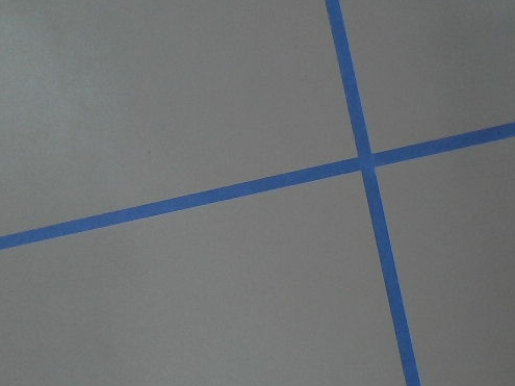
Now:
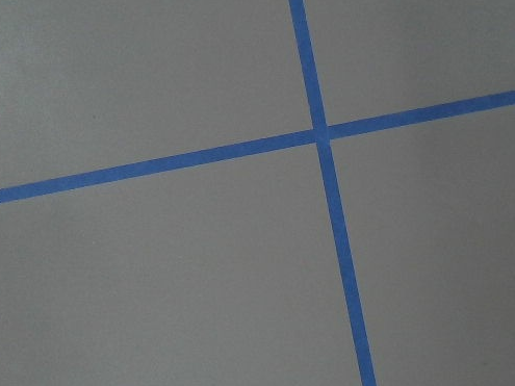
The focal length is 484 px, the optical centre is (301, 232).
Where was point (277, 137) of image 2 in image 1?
[323, 166]
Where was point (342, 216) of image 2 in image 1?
[389, 242]
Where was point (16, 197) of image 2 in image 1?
[79, 229]
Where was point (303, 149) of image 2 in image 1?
[348, 176]
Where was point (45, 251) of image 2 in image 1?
[106, 279]
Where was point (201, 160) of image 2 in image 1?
[250, 190]
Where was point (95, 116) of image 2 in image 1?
[150, 151]
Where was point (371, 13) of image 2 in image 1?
[414, 41]
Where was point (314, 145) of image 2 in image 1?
[359, 172]
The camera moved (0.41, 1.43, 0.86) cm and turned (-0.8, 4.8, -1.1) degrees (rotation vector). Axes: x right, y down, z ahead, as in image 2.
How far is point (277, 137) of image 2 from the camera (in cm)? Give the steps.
Same point in image 1: (323, 166)
Lens distortion: small
Corrected for the turn = (323, 166) rotated by (0.8, -4.8, 1.1) degrees = (284, 159)
Shift in y = 159 − 137 = 22 px
Pixels from centre = 159 − 232 = -73 px
Depth = (focal length × move down − pixels from centre × move ahead) ÷ shift = (484 × 1.43 − (-73) × 0.86) ÷ 22 = (692.12 − (-62.78)) ÷ 22 = 754.9 ÷ 22 = 34.3 cm
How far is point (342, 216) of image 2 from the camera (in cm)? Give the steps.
Same point in image 1: (389, 242)
Lens distortion: small
Corrected for the turn = (389, 242) rotated by (0.8, -4.8, 1.1) degrees = (347, 236)
Shift in y = 236 − 216 = 20 px
Pixels from centre = 236 − 232 = 4 px
Depth = (focal length × move down − pixels from centre × move ahead) ÷ shift = (484 × 1.43 − 4 × 0.86) ÷ 20 = (692.12 − 3.44) ÷ 20 = 688.68 ÷ 20 = 34.4 cm
